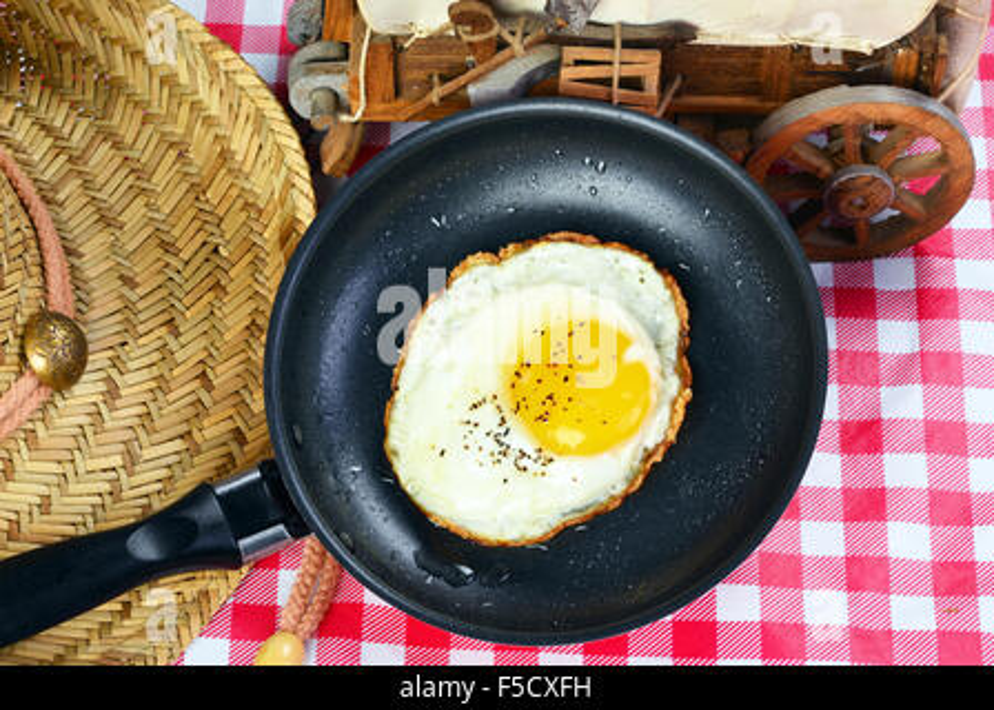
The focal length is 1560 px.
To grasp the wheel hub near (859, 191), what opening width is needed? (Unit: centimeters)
2.2 centimeters
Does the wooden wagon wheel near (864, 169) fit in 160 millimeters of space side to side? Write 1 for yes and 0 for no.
1
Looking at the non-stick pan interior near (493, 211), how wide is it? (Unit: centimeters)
17.9 centimeters
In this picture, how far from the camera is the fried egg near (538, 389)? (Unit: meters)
0.484 meters
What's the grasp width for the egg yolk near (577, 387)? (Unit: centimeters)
4.4 centimeters
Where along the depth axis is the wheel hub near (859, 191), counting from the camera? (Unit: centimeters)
50.1 centimeters
